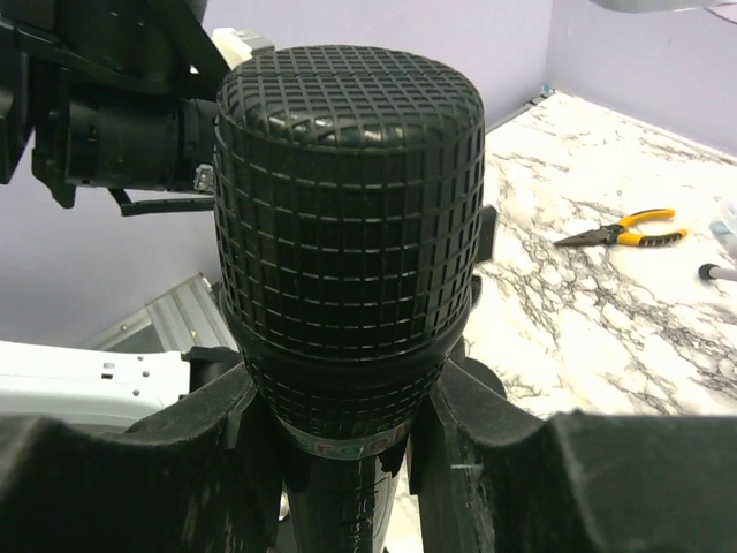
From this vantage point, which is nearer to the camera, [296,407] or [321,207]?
[321,207]

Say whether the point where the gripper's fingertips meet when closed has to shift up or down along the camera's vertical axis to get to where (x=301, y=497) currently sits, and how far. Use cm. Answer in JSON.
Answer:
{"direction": "down", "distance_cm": 3.3}

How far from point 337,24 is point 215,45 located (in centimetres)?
44.7

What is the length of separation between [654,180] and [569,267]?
219mm

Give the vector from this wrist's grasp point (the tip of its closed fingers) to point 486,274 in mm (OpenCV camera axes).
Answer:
(160, -26, 460)

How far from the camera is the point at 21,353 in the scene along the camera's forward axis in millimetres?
348

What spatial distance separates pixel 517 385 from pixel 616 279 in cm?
19.9

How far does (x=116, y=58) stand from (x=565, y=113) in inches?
31.17

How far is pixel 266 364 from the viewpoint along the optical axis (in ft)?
0.226

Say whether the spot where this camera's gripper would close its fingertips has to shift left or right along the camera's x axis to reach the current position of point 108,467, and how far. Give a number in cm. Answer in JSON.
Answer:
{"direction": "left", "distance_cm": 2.0}

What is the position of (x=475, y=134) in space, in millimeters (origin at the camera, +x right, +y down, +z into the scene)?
(13, -18, 55)

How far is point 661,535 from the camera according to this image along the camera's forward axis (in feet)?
0.092

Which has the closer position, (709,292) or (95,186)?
(95,186)

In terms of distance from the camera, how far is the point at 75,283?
1.972 feet

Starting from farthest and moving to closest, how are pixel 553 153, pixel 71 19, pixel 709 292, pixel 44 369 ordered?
pixel 553 153, pixel 709 292, pixel 44 369, pixel 71 19

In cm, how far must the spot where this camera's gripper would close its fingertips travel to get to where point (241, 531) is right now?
7.9

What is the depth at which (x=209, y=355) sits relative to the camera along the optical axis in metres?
0.427

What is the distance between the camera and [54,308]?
605mm

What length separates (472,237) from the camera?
6.3cm

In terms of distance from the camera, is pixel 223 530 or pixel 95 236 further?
pixel 95 236

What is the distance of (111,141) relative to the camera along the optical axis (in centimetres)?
20.8

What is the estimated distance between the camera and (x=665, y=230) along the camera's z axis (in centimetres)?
59.9

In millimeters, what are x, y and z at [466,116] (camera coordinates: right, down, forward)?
(11, -19, 53)

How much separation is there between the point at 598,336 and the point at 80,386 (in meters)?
0.526

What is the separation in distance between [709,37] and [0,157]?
806 millimetres

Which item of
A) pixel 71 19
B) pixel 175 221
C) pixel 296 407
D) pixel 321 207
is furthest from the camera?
pixel 175 221

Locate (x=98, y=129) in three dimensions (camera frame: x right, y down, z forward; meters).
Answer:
(-0.125, -0.069, 0.204)
